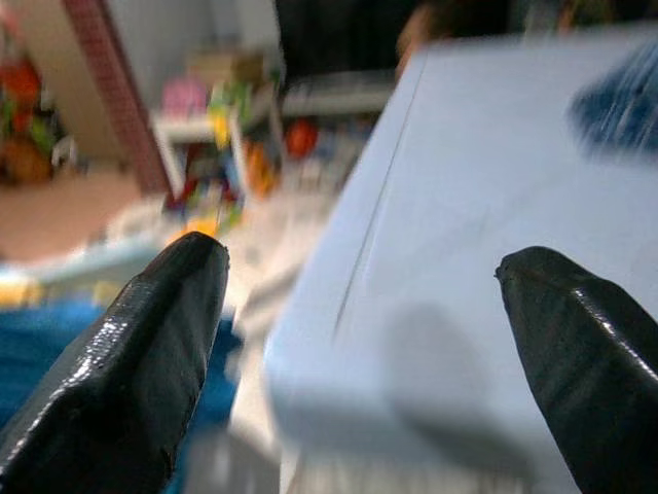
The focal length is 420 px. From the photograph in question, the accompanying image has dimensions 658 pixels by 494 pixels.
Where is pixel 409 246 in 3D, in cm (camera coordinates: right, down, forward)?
(4.3, 0.2, 22.0)

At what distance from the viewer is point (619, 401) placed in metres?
0.06

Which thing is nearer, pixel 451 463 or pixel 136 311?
pixel 136 311

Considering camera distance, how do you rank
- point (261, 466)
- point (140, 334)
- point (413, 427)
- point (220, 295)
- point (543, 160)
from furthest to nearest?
point (261, 466)
point (543, 160)
point (413, 427)
point (220, 295)
point (140, 334)

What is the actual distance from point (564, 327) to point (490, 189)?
0.21 m

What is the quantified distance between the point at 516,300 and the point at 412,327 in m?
0.08

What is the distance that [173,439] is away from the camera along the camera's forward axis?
0.236ft

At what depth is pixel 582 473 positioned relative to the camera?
0.07 m

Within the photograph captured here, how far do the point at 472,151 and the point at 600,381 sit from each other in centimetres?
28.4

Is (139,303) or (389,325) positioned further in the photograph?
(389,325)

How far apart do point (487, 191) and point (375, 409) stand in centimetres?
17.5

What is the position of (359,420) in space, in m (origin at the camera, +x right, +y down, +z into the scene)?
(0.011, 0.061, 0.144)

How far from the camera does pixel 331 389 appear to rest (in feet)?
0.49

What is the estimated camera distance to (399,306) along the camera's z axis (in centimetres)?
18.2

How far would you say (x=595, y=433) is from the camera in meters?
0.07

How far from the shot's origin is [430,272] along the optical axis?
0.655ft

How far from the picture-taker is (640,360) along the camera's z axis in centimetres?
6.2

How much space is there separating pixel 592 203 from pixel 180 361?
0.817 ft

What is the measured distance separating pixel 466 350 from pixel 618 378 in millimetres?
95

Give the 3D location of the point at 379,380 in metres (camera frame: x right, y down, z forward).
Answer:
(0.019, 0.049, 0.150)

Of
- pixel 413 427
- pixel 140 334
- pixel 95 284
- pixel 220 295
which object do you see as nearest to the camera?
pixel 140 334

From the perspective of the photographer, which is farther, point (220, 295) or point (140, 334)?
point (220, 295)

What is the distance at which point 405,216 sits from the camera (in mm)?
248
